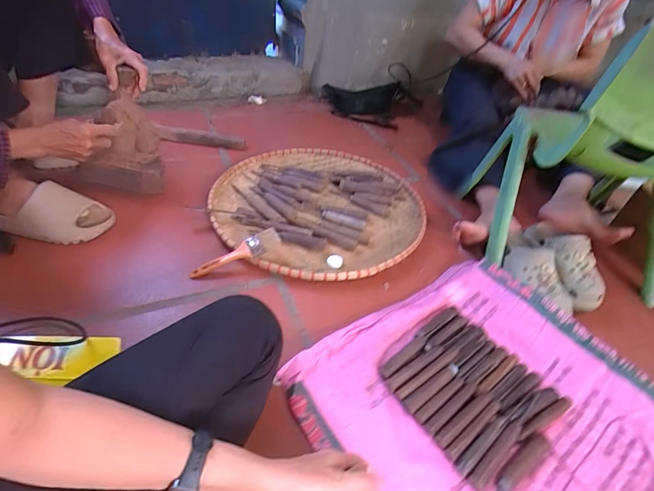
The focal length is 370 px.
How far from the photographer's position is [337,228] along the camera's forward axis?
32.89 inches

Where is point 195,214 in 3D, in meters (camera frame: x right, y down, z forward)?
(-0.295, -0.070, 0.831)

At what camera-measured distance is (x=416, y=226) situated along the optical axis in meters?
0.866

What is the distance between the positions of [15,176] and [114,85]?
0.855 ft

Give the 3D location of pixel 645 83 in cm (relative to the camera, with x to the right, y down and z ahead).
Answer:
(49.7, -25.3, 57.4)

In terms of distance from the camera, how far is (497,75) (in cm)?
116.0

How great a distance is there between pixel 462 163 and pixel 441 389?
64.5 centimetres

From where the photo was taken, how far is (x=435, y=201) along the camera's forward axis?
3.375ft

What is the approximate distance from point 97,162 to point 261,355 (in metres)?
0.628

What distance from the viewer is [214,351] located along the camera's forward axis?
1.465 feet

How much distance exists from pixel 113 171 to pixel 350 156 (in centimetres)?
61.5

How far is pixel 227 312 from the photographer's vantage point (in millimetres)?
484

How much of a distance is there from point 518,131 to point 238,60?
0.995 metres

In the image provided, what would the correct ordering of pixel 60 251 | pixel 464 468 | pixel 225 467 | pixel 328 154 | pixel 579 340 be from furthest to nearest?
pixel 328 154
pixel 60 251
pixel 579 340
pixel 464 468
pixel 225 467

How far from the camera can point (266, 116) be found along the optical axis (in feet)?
4.357

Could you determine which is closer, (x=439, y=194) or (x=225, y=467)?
(x=225, y=467)

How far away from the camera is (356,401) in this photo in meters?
0.558

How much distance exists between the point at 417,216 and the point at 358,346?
40.8cm

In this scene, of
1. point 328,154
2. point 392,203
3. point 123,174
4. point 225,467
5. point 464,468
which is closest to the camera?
point 225,467

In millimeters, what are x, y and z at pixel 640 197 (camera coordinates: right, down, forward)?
(759, -115, 893)

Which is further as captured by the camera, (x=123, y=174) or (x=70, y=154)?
(x=123, y=174)

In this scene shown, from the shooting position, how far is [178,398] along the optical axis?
1.362ft

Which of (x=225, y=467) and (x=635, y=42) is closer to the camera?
(x=225, y=467)
